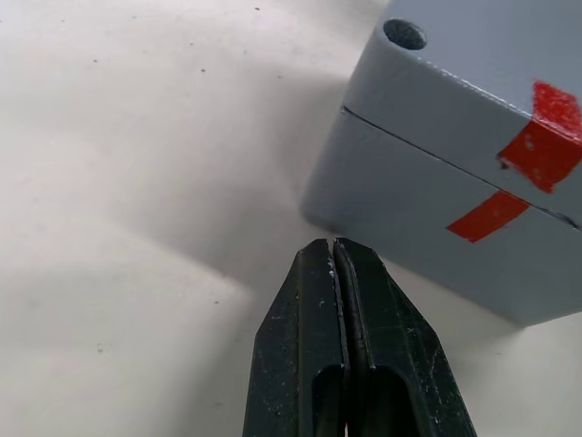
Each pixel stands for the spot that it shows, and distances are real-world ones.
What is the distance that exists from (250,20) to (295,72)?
3.2cm

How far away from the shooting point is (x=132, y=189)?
0.099m

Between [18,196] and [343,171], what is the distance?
0.265ft

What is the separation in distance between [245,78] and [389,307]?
0.307 feet

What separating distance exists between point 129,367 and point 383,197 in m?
0.065

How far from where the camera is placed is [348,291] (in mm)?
71

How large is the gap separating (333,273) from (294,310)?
0.51 inches

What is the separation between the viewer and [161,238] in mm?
95

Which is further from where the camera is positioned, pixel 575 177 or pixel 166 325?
pixel 166 325

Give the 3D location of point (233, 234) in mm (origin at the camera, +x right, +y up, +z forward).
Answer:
(-15, -4, 98)

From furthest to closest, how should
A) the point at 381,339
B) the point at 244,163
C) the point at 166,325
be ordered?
the point at 244,163 > the point at 166,325 > the point at 381,339

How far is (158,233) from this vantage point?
9.5 cm

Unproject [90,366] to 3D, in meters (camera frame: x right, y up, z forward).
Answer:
(-0.042, -0.031, 0.078)

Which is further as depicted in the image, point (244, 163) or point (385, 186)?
point (244, 163)

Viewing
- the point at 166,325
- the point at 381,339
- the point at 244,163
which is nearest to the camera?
the point at 381,339

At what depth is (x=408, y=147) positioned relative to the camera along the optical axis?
0.229 ft

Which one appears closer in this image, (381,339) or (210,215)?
(381,339)

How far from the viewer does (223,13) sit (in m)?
0.143

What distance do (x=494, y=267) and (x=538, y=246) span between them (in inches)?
0.50

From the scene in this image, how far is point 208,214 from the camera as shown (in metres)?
0.100

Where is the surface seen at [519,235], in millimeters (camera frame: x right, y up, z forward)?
(47, -3, 76)

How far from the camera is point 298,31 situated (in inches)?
5.73

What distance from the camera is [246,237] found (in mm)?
99
